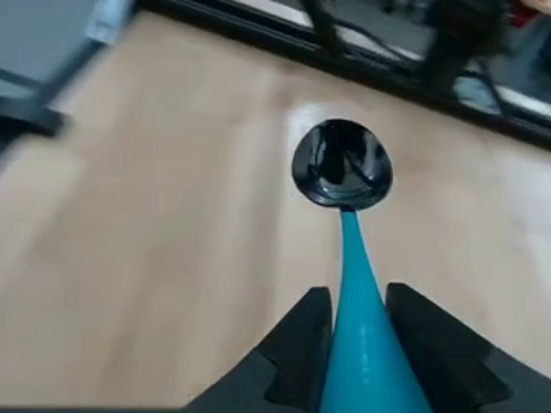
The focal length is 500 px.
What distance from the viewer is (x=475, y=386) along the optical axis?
0.060m

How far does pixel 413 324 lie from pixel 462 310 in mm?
295

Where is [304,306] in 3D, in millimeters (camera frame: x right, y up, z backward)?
(6, -19, -91)

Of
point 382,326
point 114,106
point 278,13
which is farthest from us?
point 278,13

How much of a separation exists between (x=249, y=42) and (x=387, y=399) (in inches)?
22.85

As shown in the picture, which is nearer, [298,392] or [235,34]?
[298,392]

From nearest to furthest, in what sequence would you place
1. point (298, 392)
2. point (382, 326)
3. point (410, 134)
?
1. point (298, 392)
2. point (382, 326)
3. point (410, 134)

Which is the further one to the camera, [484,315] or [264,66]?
[264,66]

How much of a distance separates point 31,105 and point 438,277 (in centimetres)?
32.9

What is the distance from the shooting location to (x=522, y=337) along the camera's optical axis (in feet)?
1.129

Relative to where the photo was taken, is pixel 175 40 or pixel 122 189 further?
pixel 175 40

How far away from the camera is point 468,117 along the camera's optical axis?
0.624 metres

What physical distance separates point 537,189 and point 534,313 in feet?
0.723

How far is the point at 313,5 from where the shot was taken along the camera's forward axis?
0.502 metres

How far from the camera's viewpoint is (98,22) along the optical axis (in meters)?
0.494

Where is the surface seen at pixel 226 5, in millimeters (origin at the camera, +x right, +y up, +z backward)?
(-58, 244, -611)

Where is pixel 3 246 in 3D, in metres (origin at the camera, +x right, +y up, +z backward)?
(-0.151, -0.022, -0.283)

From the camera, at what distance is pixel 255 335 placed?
282 mm

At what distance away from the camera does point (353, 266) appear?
10.2cm

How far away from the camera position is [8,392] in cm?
22.3

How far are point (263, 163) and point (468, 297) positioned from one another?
0.196 meters

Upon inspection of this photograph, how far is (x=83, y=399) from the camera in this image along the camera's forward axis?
0.751ft

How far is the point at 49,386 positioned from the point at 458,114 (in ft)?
1.814
